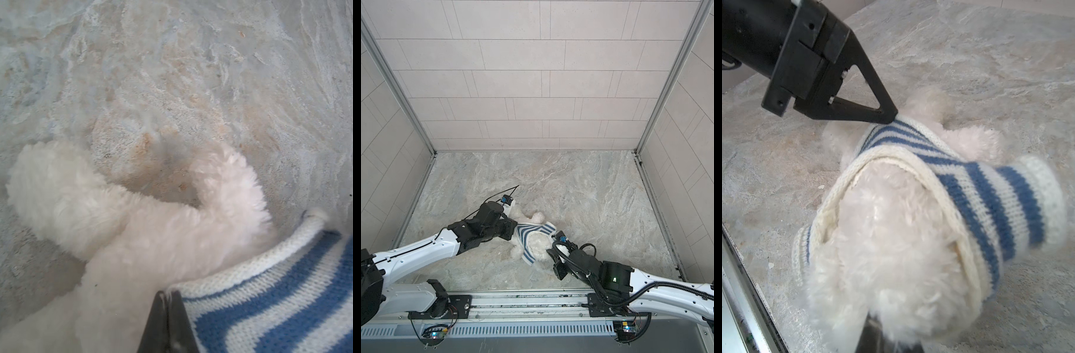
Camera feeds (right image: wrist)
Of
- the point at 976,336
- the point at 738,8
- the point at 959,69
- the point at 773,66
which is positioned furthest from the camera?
the point at 959,69

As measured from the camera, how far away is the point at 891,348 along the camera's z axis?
2.42 inches

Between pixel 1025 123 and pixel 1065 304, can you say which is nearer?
pixel 1065 304

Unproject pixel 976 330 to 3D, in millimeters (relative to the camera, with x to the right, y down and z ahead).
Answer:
(68, 128, 187)

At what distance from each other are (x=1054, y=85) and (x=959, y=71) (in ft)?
0.497

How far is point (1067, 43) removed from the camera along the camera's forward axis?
16.55 inches

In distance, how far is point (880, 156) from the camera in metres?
0.111

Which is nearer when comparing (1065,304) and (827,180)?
(1065,304)

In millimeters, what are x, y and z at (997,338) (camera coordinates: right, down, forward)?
(85, 131, 183)

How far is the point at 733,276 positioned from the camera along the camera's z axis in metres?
0.234

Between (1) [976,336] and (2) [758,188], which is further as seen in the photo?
(2) [758,188]

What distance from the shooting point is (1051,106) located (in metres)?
0.333

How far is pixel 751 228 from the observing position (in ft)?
0.887

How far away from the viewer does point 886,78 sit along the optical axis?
0.433m

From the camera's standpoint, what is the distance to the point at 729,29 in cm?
12.4

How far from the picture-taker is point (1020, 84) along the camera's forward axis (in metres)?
0.372

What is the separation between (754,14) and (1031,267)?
0.289 meters

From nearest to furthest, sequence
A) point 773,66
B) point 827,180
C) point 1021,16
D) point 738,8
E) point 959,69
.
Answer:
point 738,8
point 773,66
point 827,180
point 959,69
point 1021,16

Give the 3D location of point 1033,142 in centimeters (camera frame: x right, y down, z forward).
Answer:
(17.9, -4.1, 29.9)

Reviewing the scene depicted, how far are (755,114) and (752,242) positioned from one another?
0.918 ft

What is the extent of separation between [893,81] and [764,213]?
1.032 feet

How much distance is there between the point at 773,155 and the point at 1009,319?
37.9 centimetres

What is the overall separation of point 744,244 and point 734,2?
0.248 meters
